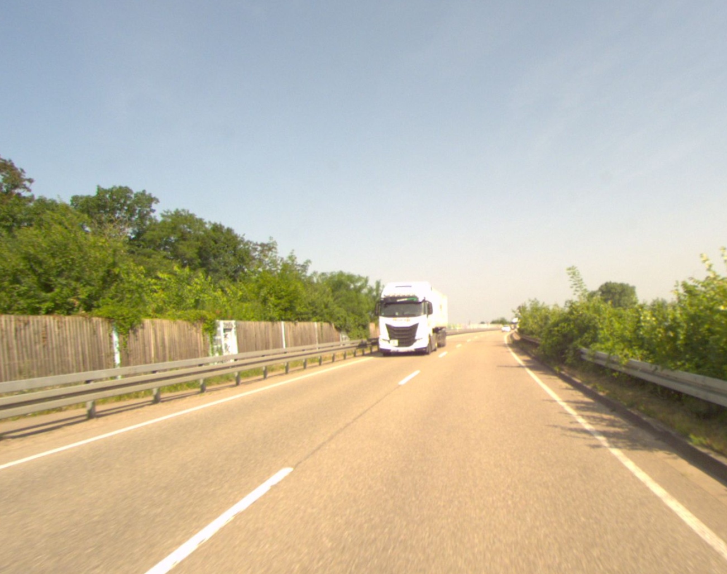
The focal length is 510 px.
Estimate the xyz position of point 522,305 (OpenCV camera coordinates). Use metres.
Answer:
(11.06, 1.23, 33.36)

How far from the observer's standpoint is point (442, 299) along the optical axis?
34.8 meters

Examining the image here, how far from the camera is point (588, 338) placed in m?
13.4

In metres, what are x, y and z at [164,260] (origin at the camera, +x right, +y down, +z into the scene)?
(-17.10, -2.16, 51.37)

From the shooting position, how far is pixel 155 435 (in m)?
9.17

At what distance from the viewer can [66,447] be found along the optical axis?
28.5ft

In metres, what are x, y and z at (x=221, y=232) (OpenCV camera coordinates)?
(-14.90, -5.84, 62.75)

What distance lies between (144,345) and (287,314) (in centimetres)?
1135

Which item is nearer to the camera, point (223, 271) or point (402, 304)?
point (402, 304)

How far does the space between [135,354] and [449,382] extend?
915 cm

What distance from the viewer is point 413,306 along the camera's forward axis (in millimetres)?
28253

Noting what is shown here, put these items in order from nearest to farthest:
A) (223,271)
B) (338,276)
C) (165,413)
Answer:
1. (165,413)
2. (338,276)
3. (223,271)

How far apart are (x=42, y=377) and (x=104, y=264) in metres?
4.06

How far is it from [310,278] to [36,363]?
2389cm

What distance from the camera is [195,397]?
14.7m

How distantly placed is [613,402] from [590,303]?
22.4 feet

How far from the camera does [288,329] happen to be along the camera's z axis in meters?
27.6

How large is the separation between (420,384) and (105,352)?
27.5 feet

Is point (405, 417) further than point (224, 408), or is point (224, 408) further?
point (224, 408)

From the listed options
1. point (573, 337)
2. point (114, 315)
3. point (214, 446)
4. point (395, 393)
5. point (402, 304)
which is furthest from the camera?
point (402, 304)

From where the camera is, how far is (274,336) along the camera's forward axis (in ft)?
85.1

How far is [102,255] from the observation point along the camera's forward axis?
1775cm

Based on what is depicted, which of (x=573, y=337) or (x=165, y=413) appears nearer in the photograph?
(x=165, y=413)
